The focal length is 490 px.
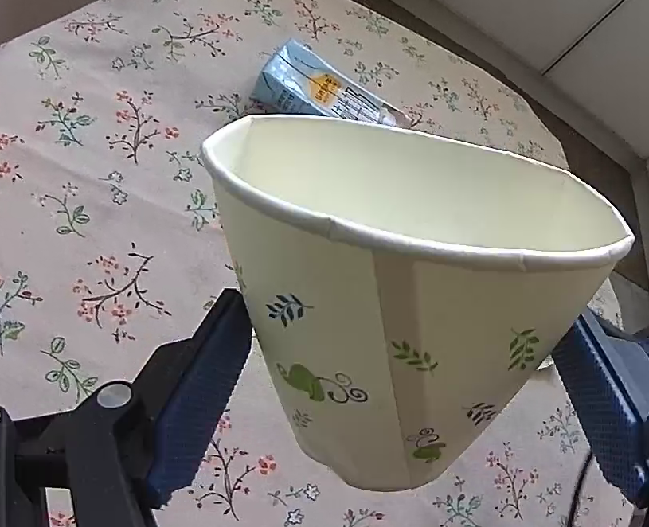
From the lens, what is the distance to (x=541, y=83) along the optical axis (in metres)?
1.02

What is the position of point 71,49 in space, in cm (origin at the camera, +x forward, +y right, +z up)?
(30.0, -19.1, 14.3)

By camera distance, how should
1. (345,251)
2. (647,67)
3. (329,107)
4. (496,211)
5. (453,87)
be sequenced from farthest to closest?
(647,67) > (453,87) > (329,107) > (496,211) > (345,251)

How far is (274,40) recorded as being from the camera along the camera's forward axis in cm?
39.7

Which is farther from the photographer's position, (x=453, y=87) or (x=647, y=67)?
(x=647, y=67)

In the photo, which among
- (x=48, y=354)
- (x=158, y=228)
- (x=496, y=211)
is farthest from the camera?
(x=158, y=228)

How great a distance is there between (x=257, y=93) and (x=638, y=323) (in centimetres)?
95.9

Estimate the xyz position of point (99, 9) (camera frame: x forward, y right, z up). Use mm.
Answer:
(336, -194, 195)

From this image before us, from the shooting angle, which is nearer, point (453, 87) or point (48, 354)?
point (48, 354)

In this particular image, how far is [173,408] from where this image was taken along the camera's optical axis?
82 mm

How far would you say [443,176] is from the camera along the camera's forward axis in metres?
0.13

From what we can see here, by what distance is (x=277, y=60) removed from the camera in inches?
13.42

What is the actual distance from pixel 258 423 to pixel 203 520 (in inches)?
2.59

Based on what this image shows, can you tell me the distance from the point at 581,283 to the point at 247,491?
0.752 ft

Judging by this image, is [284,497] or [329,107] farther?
[329,107]

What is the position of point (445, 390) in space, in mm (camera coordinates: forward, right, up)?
(89, 22, -25)

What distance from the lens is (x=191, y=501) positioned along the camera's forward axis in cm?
23.3

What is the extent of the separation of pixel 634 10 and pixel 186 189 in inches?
38.99

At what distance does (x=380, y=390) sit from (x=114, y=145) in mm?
268

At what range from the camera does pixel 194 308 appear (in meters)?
0.28

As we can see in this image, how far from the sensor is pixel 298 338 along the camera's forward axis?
9.2cm

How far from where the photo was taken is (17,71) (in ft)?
0.89

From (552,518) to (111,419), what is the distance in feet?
1.18
